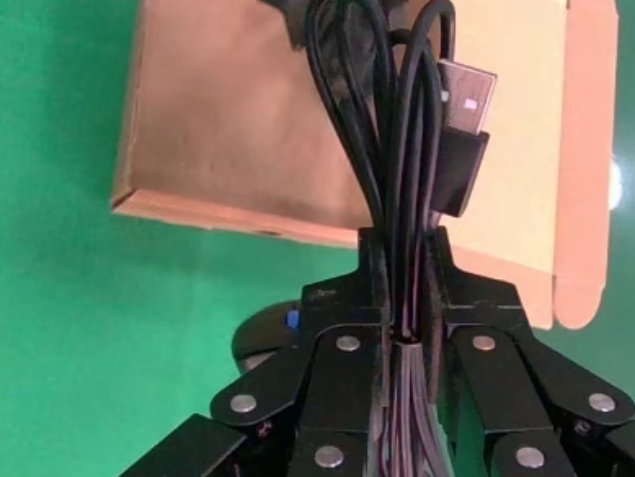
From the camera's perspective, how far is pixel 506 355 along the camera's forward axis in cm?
11.0

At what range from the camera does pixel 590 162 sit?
0.562m

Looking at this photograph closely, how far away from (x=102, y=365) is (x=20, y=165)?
11.3 cm

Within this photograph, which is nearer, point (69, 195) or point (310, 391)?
point (310, 391)

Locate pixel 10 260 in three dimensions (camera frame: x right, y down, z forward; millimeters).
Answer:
(-157, 11, 374)

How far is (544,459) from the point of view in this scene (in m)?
0.087

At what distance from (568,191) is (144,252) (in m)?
0.331

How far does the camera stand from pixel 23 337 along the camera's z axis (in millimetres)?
373

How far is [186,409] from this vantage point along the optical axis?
40.5 centimetres

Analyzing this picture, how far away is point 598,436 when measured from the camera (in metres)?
0.095

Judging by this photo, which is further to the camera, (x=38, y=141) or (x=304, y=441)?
(x=38, y=141)

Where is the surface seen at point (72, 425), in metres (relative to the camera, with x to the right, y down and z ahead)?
(-0.128, 0.098, 0.380)

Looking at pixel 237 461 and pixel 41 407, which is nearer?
pixel 237 461

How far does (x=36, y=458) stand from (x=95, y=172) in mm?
153

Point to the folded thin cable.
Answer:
(400,126)

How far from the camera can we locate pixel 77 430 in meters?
0.381

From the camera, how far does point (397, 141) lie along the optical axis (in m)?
0.146

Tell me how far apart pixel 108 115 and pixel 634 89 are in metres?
0.439
